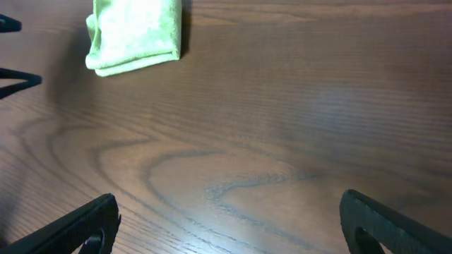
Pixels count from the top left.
[request] Which way is the cloth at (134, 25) from the gripper, left or right?
[reply] Pretty sure it's left.
[request] vertical offset, wrist-cam image, gripper line to the cloth
[reply] Nudge it 67 mm up.
